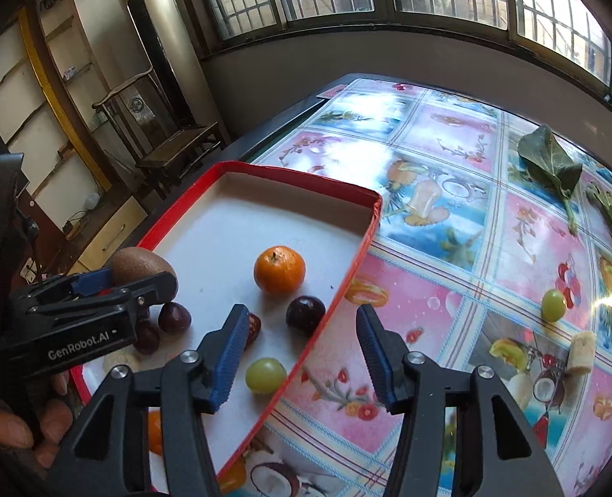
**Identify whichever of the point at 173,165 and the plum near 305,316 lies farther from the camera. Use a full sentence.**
As for the point at 173,165 and the plum near 305,316, the farther away is the point at 173,165.

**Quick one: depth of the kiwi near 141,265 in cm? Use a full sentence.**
From the lens, the kiwi near 141,265 is about 14.7 centimeters away.

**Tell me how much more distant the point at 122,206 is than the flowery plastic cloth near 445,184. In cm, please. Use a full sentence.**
The point at 122,206 is farther from the camera than the flowery plastic cloth near 445,184 by 102.6 centimeters.

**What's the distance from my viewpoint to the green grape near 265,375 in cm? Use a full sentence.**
The camera sees the green grape near 265,375 at a depth of 12.9 centimeters.

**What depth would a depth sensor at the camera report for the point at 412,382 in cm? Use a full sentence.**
From the lens, the point at 412,382 is about 6.7 centimeters away.

